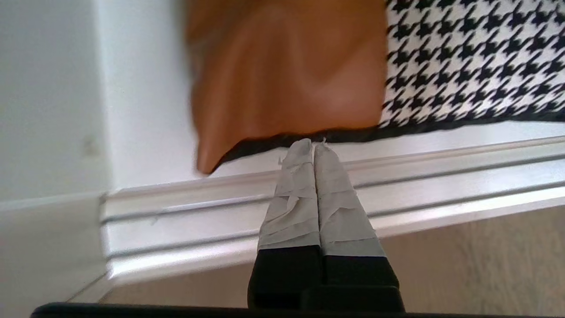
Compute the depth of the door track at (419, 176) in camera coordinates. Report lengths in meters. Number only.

0.413

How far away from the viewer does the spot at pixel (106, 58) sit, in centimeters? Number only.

30.5

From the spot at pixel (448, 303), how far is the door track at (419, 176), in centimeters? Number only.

24.5

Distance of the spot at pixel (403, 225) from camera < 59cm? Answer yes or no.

yes

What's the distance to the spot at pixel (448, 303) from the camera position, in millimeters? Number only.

486

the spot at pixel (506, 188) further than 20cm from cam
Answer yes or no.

yes

